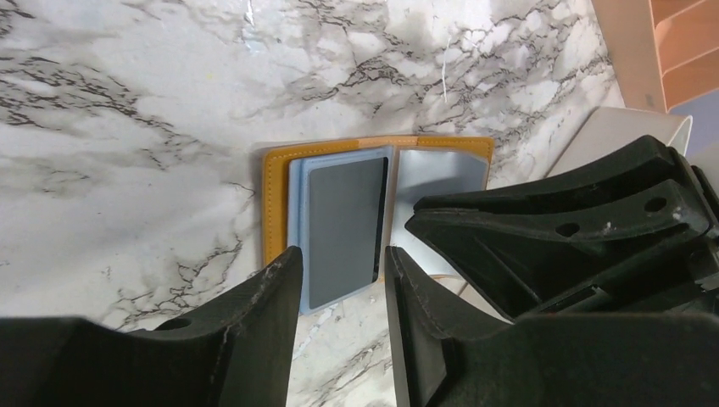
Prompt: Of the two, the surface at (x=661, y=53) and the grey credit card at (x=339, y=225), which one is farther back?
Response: surface at (x=661, y=53)

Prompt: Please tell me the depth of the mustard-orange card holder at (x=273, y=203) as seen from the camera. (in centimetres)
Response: 18.1

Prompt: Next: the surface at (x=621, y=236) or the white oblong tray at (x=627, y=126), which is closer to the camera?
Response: surface at (x=621, y=236)

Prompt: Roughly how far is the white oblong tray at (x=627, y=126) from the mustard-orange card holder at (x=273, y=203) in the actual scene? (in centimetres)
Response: 36.2

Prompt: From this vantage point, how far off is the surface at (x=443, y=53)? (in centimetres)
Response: 22.5

